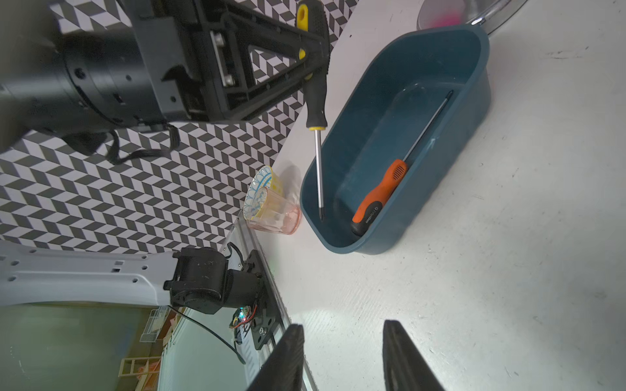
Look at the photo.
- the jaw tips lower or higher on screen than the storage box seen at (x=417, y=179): Lower.
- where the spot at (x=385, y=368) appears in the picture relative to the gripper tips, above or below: Below.
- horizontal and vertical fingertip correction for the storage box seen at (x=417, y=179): Right: 7.6 cm; up: 1.7 cm.
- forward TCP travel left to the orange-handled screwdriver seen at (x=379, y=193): 18.1 cm.
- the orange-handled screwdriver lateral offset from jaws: Right: 5.6 cm.
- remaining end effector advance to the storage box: 12.7 cm.
